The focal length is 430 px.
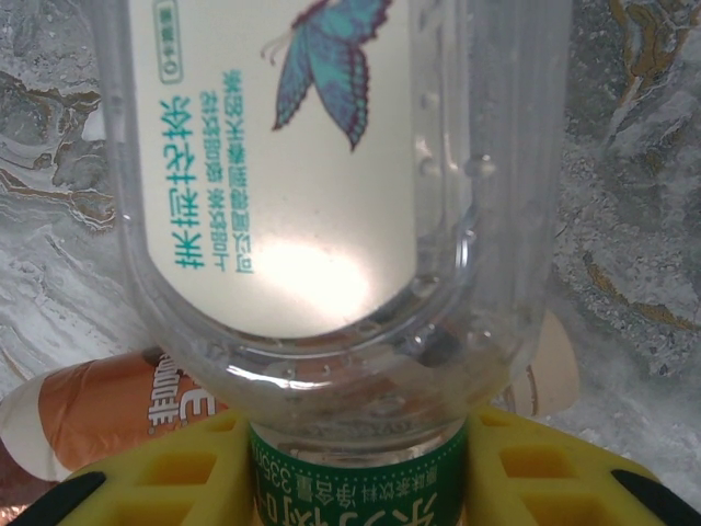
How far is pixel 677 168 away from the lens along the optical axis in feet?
0.43

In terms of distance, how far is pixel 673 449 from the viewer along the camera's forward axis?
131 millimetres

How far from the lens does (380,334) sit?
0.176 ft

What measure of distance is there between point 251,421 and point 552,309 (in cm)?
10.8

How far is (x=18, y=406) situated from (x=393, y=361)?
0.11 m

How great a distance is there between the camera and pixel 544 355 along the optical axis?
0.410 ft

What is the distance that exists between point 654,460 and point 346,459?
0.405 ft

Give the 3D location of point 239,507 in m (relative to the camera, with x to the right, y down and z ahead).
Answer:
(-0.017, 0.037, 0.065)

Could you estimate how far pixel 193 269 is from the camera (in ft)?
0.17

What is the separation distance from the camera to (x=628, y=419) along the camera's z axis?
13.4 centimetres

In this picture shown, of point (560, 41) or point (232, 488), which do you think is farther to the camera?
point (560, 41)

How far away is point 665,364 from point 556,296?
3.8 centimetres

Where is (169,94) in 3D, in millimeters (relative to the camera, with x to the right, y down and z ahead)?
(-20, -19, 47)

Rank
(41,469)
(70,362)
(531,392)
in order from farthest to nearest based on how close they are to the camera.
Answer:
(70,362)
(531,392)
(41,469)

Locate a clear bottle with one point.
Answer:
[329, 166]

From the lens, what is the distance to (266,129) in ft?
0.15

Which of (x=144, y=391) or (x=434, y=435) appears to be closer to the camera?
(x=434, y=435)

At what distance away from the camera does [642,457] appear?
0.13 meters
